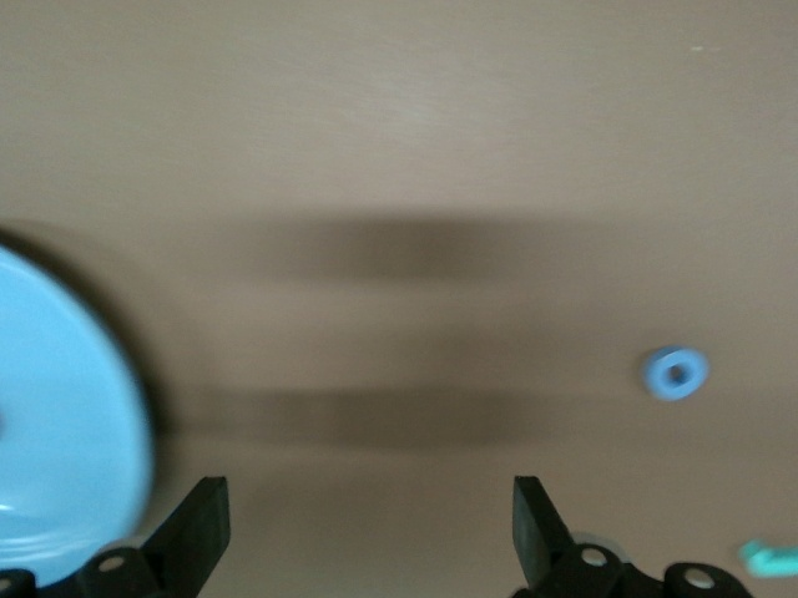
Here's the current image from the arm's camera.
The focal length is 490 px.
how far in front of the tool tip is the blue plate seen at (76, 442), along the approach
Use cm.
7.5 cm

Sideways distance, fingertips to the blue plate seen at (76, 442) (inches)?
6.0 in to the left

